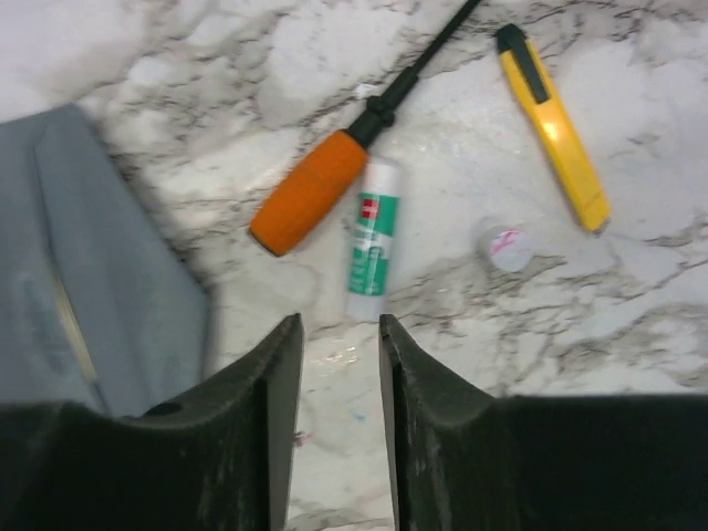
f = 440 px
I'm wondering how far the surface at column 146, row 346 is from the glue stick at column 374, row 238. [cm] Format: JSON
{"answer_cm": 14.1}

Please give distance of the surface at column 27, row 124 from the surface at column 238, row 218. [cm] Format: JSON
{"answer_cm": 11.9}

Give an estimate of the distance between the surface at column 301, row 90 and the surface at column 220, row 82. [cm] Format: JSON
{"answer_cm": 4.0}

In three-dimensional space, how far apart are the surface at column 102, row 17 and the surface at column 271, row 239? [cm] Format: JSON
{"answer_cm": 14.1}

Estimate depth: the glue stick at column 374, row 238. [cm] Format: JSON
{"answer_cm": 20.3}

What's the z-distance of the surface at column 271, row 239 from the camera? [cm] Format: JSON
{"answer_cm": 19.7}

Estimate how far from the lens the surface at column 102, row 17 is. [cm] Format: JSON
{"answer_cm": 21.1}

